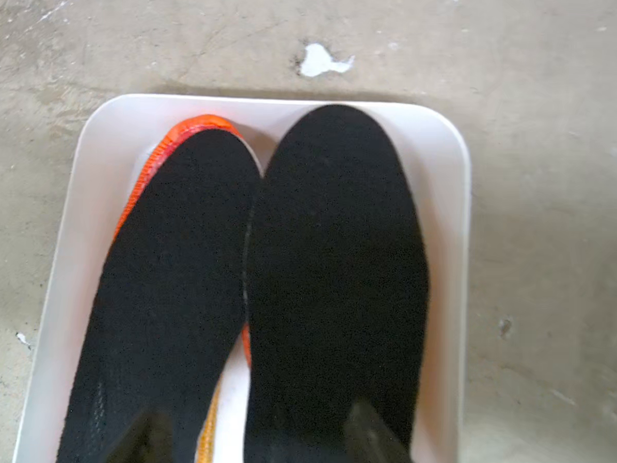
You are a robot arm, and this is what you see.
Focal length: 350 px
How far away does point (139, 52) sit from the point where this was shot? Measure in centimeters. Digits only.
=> 21.5
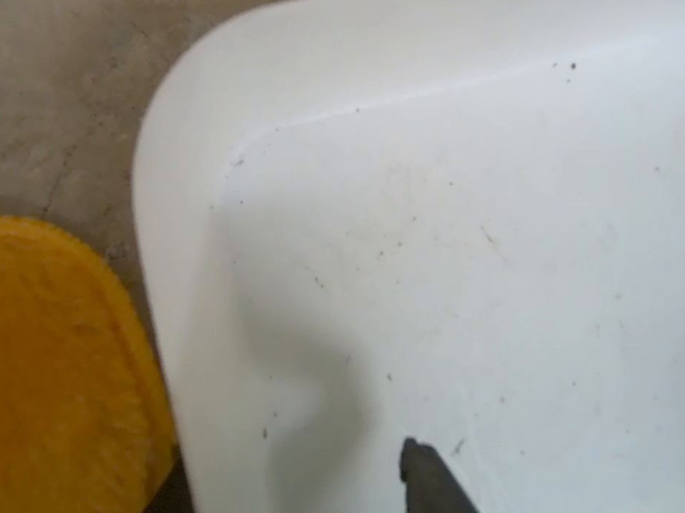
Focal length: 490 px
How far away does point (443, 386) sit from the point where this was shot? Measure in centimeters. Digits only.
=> 11.7
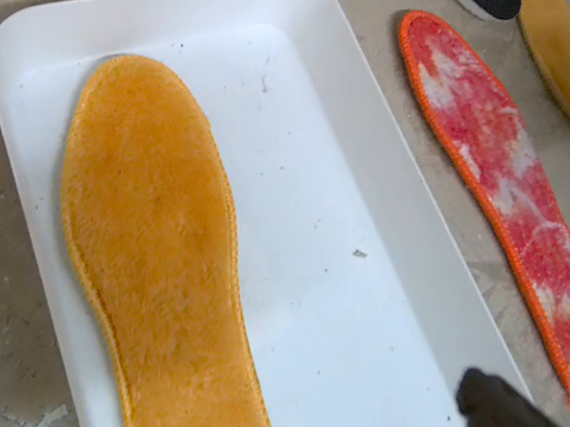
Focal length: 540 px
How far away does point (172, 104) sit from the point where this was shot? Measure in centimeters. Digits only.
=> 25.8
